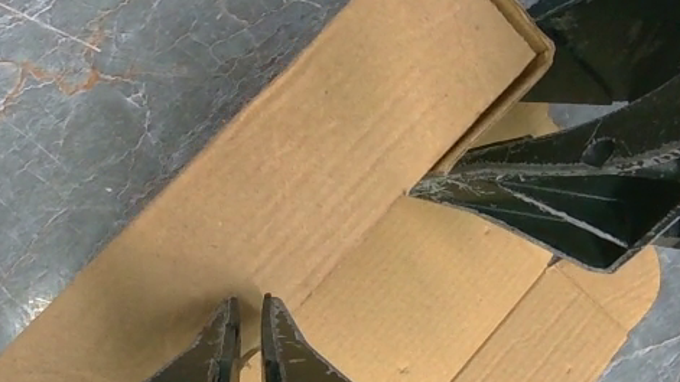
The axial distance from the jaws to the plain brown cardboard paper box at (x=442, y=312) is 5.7 centimeters.
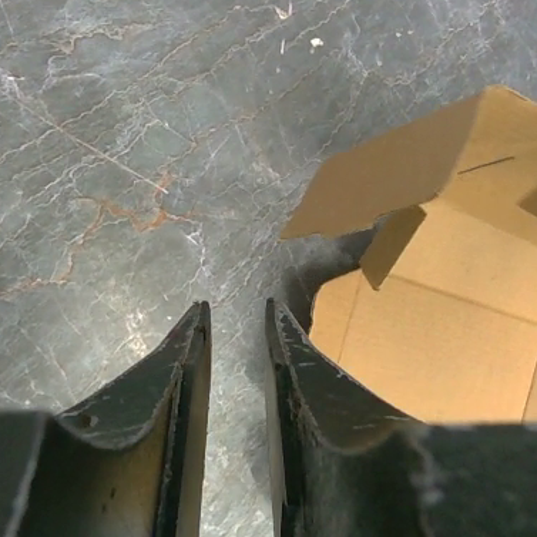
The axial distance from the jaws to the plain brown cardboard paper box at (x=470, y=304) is 11.4 centimeters.
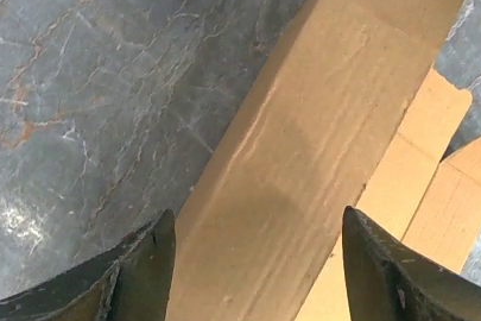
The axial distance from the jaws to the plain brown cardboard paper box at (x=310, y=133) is 3.8 centimeters.
